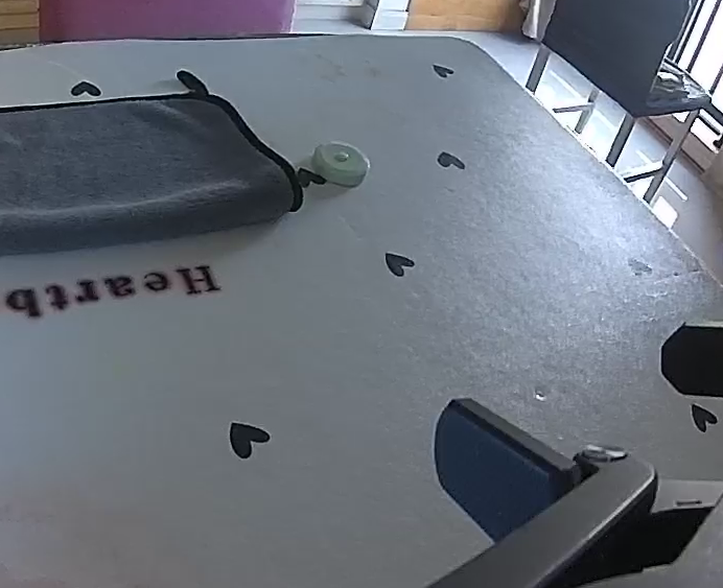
Relative to the camera, point (52, 115) sits at a depth of 62.8 cm.
Relative to the camera, point (114, 510) sits at a depth of 40.7 cm.
Relative to the camera, point (591, 135) sits at a depth of 251.3 cm.
Relative to the camera, point (281, 185) sits at a depth of 60.5 cm.
Relative to the camera, point (657, 456) sits at a depth of 55.8 cm.
Relative to the camera, point (485, 237) sits at a depth of 69.0 cm.
The camera sees point (28, 586) at a depth of 35.8 cm.
The segment joining point (114, 510) and point (485, 237) has a length of 41.0 cm.
